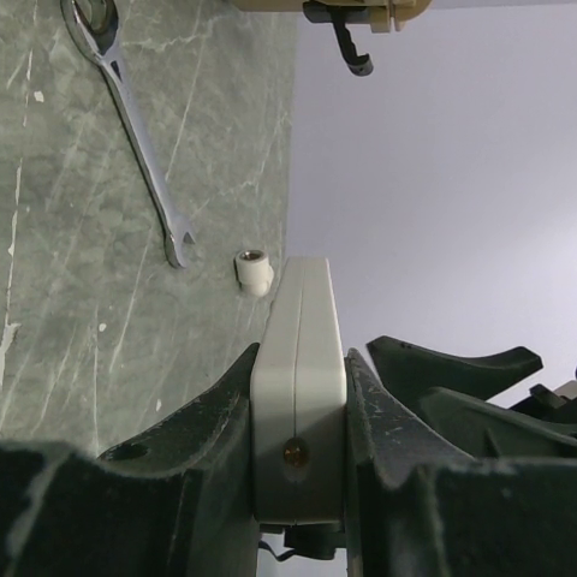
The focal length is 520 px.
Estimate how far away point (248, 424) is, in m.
0.087
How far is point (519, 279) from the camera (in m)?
0.821
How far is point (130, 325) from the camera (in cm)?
37.5
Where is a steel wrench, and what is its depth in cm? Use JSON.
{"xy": [91, 29], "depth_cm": 31.0}
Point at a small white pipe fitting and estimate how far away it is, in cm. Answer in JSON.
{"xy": [254, 269], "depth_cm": 59.7}
